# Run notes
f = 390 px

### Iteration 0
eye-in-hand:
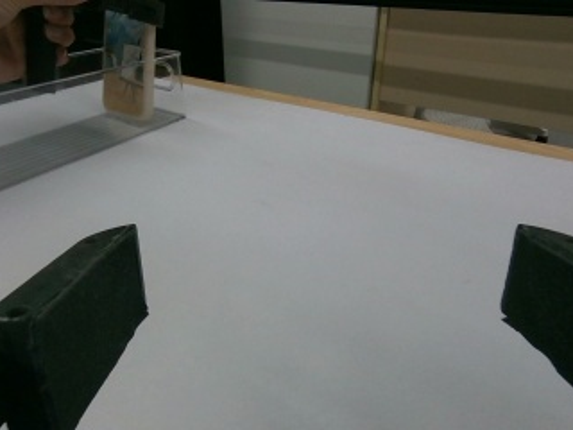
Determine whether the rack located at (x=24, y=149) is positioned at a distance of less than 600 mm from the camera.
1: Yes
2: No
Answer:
1

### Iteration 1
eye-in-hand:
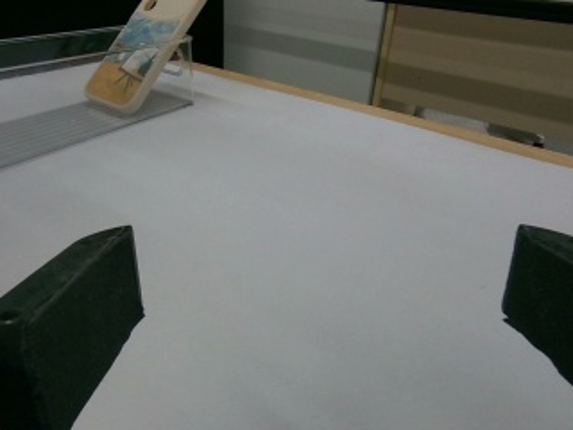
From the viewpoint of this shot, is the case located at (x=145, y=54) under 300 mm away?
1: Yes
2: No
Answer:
2

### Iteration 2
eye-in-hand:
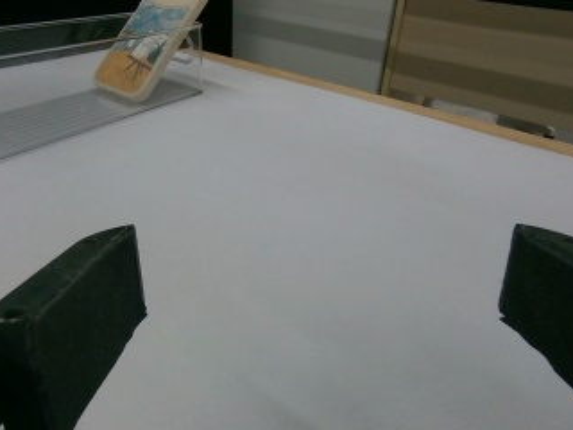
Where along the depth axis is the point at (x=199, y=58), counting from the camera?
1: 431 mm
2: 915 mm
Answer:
1
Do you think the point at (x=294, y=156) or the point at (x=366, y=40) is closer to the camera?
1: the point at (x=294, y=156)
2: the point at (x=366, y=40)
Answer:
1
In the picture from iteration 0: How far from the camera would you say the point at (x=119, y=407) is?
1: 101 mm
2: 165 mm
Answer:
2
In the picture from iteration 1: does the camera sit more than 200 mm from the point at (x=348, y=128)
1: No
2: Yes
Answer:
2
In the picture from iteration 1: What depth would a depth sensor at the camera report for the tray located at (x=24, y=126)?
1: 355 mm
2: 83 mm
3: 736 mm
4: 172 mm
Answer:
1
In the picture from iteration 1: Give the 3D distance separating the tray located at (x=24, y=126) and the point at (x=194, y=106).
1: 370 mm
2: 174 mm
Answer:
2
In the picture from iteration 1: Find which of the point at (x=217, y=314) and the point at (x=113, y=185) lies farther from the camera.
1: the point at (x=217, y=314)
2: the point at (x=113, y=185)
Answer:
2
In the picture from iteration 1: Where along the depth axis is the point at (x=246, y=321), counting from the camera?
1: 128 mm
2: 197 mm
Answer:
2
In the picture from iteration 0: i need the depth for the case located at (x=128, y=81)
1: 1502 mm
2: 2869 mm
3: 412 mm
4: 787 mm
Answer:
3
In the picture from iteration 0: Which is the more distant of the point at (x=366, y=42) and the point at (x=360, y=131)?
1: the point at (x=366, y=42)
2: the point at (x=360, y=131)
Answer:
1
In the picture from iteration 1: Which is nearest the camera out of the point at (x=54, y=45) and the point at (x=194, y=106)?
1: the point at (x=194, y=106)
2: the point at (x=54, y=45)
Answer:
2
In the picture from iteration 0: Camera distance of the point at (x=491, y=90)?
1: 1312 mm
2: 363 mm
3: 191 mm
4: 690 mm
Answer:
1
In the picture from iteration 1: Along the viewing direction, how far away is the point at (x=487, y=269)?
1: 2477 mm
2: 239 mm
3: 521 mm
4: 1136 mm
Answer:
2
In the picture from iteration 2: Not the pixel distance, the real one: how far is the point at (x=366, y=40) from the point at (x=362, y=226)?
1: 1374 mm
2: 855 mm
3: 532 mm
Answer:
1
